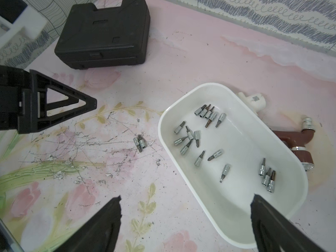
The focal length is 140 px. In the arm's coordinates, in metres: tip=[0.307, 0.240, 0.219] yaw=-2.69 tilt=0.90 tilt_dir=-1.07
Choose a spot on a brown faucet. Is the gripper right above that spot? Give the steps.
Brown faucet: pixel (299, 143)
Where the gripper would land: (192, 196)
Gap right in the picture ≈ 0.206 m
Gap up in the picture ≈ 0.086 m
Picture right, in the arm's axes = (cos(yaw), sin(yaw)) = (cos(-2.69), sin(-2.69)) = (-0.900, -0.436)
Picture up, in the arm's axes = (-sin(yaw), cos(yaw)) = (0.436, -0.900)
Move = gap right · picture right + gap up · picture up = 0.206 · (-0.900, -0.436) + 0.086 · (0.436, -0.900) = (-0.148, -0.167) m
Goal = tip + move = (0.307, 0.240) + (-0.148, -0.167) = (0.159, 0.073) m
Distance to move = √((-0.148)² + (-0.167)²) = 0.223 m
Lined up (within 0.02 m)? 0.223 ≥ 0.02, so no
